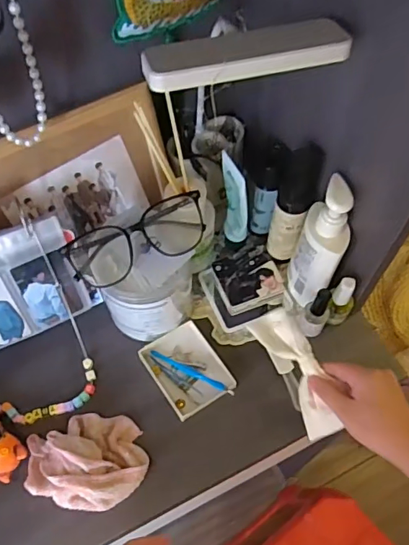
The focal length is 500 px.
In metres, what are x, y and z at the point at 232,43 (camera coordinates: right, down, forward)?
(0.027, -0.220, 0.530)

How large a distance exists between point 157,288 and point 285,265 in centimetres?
18.1

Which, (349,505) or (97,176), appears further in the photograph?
(349,505)

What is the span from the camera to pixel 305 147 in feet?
1.744

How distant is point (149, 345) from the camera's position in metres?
0.553

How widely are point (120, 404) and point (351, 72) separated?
37.8 cm

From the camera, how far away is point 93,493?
45.3cm

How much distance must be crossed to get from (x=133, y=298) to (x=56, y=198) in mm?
149

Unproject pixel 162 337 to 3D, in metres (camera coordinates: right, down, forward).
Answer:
(-0.049, 0.075, 0.561)

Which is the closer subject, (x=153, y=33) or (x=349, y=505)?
(x=153, y=33)

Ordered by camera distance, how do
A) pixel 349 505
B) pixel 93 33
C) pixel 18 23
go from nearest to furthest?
pixel 18 23, pixel 93 33, pixel 349 505

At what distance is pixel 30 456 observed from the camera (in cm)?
48.4

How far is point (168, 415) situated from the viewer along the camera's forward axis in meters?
0.527

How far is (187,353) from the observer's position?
1.817ft

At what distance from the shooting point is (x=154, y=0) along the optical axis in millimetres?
464

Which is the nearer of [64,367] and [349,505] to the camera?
[64,367]

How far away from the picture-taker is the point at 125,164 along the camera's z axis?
0.578 metres

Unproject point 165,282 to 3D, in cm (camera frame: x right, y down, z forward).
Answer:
(-4.0, 1.1, 50.0)

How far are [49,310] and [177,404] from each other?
6.84 inches

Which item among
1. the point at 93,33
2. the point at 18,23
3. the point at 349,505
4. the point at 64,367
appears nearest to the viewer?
the point at 18,23

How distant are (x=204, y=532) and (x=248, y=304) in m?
0.759

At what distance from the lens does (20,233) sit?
0.497 metres

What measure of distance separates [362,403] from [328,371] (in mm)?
49
